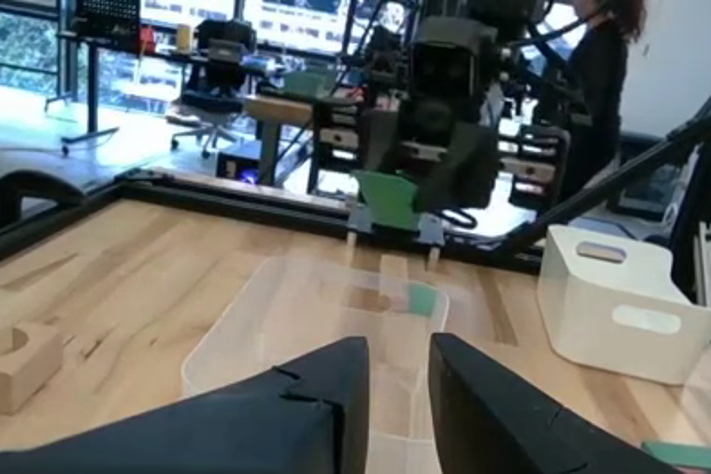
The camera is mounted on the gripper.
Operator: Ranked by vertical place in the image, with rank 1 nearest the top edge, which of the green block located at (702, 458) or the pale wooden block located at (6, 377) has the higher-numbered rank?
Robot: The green block.
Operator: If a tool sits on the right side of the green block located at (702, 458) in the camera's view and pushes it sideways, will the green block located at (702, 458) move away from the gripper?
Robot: No.
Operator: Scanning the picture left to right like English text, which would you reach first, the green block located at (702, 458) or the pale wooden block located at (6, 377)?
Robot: The pale wooden block.
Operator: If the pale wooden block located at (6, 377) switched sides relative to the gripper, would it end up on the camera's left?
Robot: No.
